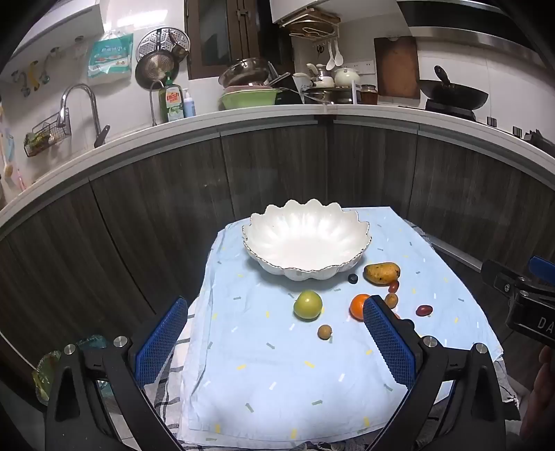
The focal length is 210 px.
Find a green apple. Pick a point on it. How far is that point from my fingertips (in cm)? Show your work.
Where the fingertips would meet: at (274, 291), depth ≈ 13.1 cm
Green apple: at (308, 304), depth ≈ 31.9 cm
Forward = object depth - fingertip depth = 31.9 - 13.1 = 18.8 cm
Right of the fingertips ≈ 5.3 cm
Down from the fingertips ≈ 7.3 cm
Straight-line distance = √(forward² + right² + down²) = √(18.8² + 5.3² + 7.3²) = 20.9 cm
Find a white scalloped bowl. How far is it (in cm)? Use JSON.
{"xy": [307, 236], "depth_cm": 53.9}
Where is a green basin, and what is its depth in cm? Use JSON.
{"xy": [252, 98], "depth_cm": 81.4}
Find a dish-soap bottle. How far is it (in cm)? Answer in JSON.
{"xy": [171, 101], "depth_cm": 74.4}
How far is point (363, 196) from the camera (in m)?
0.752
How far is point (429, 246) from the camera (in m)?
0.438
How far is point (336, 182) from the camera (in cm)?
84.4
